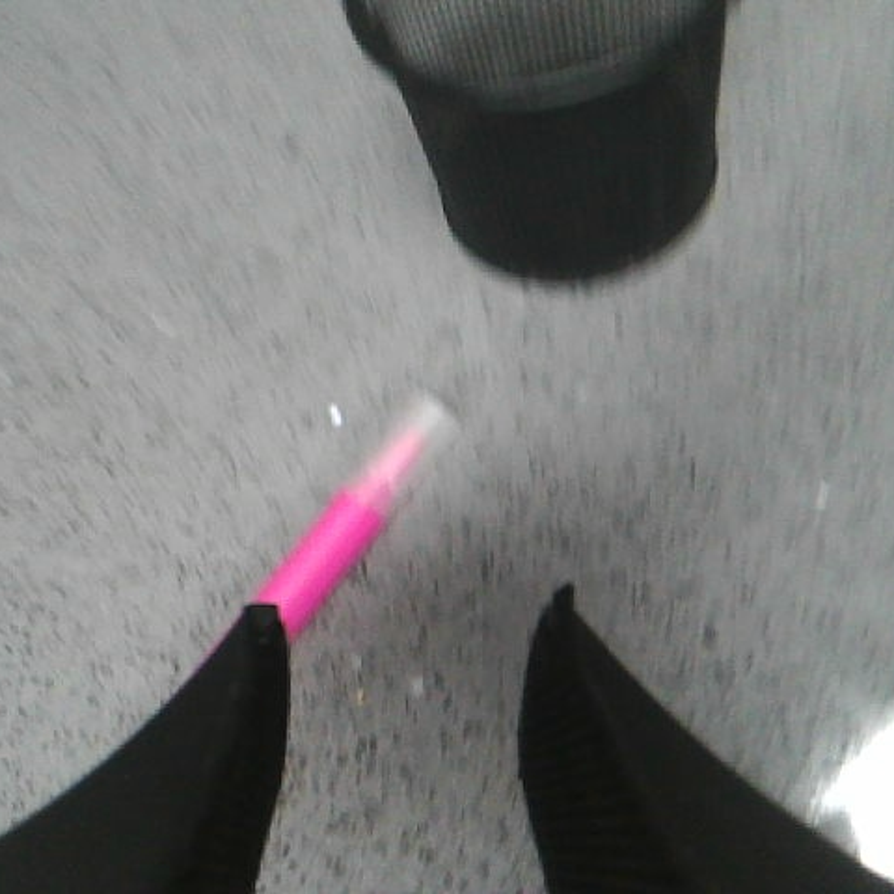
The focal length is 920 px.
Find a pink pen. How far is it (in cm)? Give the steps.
Position in the image: (352, 522)
Edges: (335, 498), (380, 534)
Size in pixels = √((380 - 335)² + (534 - 498)²) = 58 px
True size ≈ 1.6 cm
Depth = focal length × true size / size in pixels = 920 × 1.6 / 58 = 25.4 cm
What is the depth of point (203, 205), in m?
0.299
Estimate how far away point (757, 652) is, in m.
0.219
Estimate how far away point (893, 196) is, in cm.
24.4
